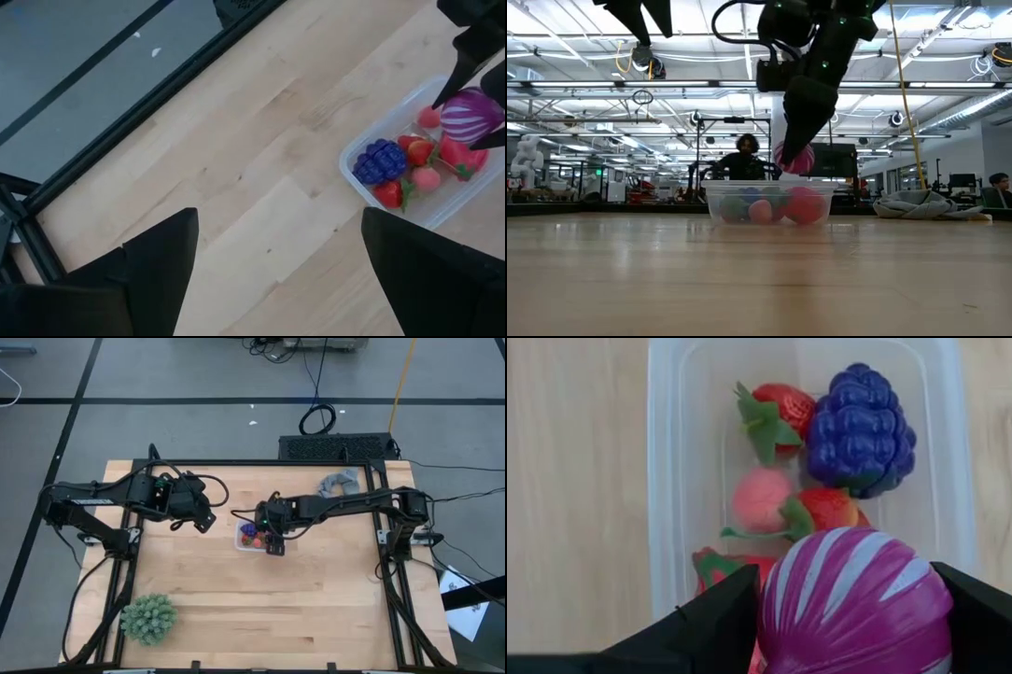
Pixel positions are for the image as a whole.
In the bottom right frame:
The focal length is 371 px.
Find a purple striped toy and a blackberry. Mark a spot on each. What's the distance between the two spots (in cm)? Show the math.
Purple striped toy: pixel (854, 615), depth: about 7.9 cm
Blackberry: pixel (859, 429), depth: about 15.1 cm
Difference in the image plane: about 5.8 cm
Depth difference = 15.1 - 7.9 = 7.2 cm
Straight-line distance = sqrt(difference in the image plane^2 + depth difference^2) = sqrt(5.8^2 + 7.2^2) = 9.2 cm
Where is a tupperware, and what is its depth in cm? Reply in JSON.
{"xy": [664, 444], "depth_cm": 18.5}
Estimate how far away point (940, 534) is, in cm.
20.1
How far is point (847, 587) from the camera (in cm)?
8.1
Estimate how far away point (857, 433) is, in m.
0.150
